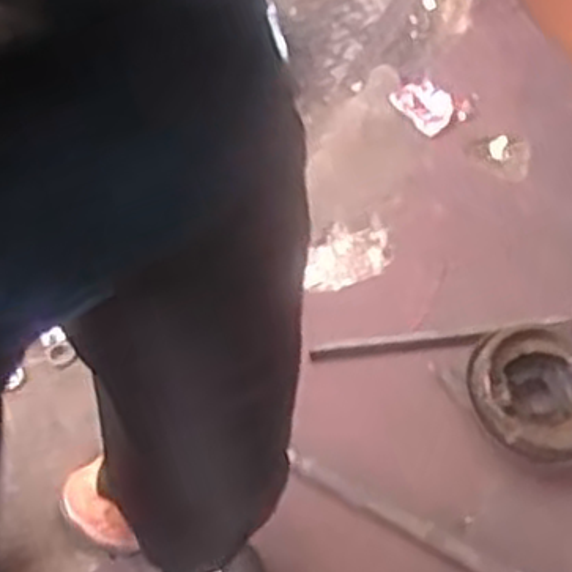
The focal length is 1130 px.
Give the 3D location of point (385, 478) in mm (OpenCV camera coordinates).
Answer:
(112, 216, 1283)

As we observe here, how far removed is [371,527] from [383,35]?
30.26 inches

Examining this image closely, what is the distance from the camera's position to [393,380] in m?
1.334

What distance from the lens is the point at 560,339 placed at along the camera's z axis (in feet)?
4.550

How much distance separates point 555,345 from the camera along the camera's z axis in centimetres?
138.1

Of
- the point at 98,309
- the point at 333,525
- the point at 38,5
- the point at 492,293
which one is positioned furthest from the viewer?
the point at 492,293

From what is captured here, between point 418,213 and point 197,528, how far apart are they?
773mm

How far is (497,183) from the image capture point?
1.507m

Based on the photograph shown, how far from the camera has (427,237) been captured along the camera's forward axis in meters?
1.447

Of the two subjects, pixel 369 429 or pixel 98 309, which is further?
pixel 369 429

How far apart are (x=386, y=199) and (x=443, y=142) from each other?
0.431ft

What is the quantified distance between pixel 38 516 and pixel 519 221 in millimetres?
707

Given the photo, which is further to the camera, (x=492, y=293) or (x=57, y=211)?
(x=492, y=293)

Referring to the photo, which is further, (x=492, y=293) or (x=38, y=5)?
(x=492, y=293)

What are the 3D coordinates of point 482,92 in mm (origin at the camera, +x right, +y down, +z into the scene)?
(284, -280, 1603)

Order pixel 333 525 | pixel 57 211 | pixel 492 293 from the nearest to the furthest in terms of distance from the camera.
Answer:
1. pixel 57 211
2. pixel 333 525
3. pixel 492 293

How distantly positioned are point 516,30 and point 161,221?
1.167 metres

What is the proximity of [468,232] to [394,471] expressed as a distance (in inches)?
13.60

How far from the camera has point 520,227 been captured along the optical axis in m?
1.476

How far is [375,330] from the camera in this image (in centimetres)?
137.0

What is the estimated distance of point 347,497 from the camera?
1272mm

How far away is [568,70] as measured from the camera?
1.562 metres

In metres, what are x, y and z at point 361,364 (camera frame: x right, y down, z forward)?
(0.090, 0.092, 1.337)
